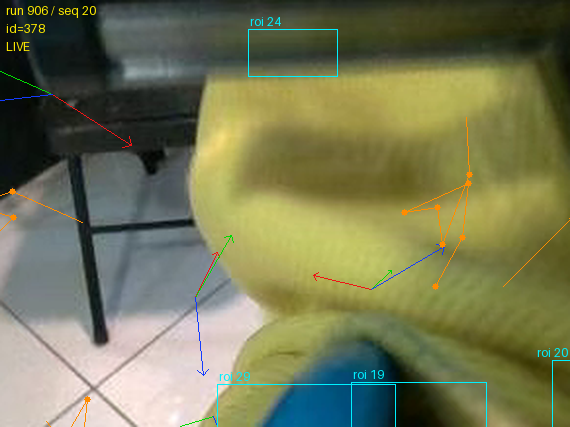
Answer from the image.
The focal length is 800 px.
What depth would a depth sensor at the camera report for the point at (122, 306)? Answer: 111.3 cm.
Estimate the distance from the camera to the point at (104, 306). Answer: 111.6 cm.
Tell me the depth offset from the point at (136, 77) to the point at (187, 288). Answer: 104.1 cm.
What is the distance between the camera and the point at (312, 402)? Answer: 6.7 cm.
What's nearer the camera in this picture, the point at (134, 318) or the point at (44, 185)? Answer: The point at (134, 318).
